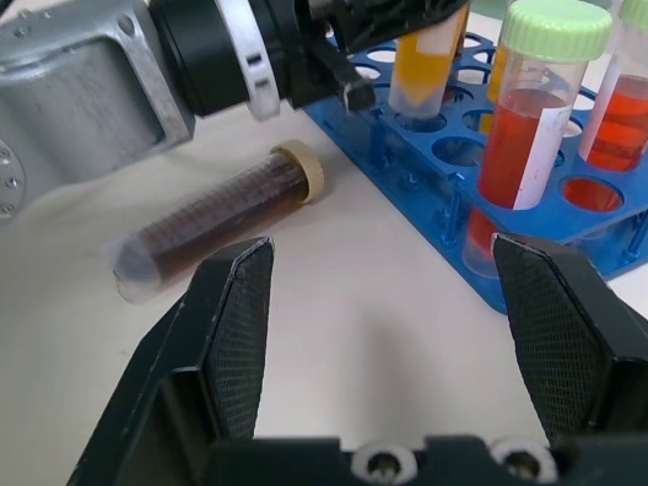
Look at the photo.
> How far does the camera sit from the dark tube located at (216, 216)?
1: 23.2cm
2: 53.3cm
3: 80.7cm
4: 35.1cm
1
> Compare point (96, 243) with point (516, 104): which one is closer to the camera?
1: point (516, 104)
2: point (96, 243)
1
> point (106, 68) further than 8cm from cam
1: No
2: Yes
2
> Range to point (330, 235)?
1: 261.8cm
2: 54.9cm
3: 25.2cm
4: 119.9cm
3
> which one is more distant point (4, 411) or point (75, 220)
1: point (75, 220)
2: point (4, 411)
1
> How far does point (356, 344) lie from the point of view of this shot?
1: 93.7cm
2: 203.7cm
3: 43.1cm
4: 19.8cm
4
